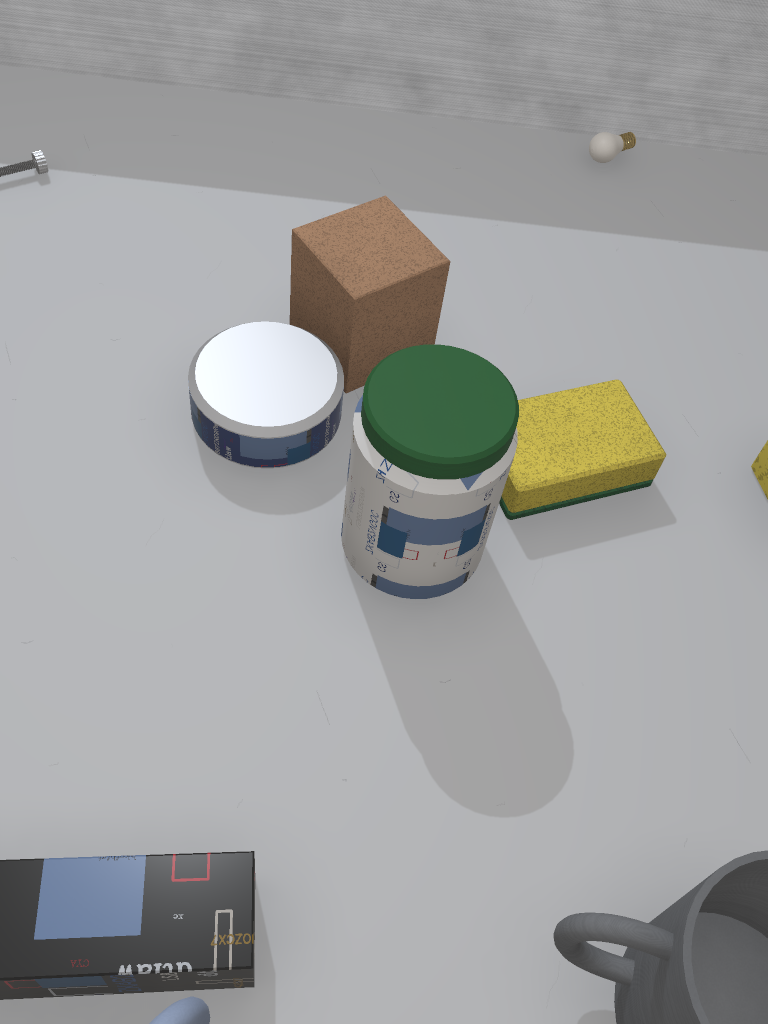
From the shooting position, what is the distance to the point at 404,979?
41.5 cm

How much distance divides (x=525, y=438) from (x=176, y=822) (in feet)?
0.869

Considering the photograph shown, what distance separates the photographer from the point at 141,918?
15.05 inches

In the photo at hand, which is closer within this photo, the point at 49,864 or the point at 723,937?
the point at 49,864

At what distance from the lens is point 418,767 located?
467 mm

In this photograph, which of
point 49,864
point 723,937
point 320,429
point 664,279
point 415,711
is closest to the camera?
point 49,864

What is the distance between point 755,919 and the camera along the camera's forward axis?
1.407ft

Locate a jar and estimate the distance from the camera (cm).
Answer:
(427, 469), 42.9 cm

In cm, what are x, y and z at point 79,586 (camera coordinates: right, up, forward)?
(-15.2, -3.7, 50.4)

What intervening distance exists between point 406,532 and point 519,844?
0.148m

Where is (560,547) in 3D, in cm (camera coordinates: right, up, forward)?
(9.5, -1.9, 54.5)

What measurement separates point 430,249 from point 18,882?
0.374m

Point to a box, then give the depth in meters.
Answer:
(366, 285), 0.538 meters

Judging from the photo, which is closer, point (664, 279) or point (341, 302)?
point (341, 302)

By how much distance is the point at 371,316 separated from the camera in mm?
551

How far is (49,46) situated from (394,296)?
0.696m

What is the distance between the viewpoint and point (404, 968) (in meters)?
0.417

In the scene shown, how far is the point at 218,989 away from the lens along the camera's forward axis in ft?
1.332

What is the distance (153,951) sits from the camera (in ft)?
1.234
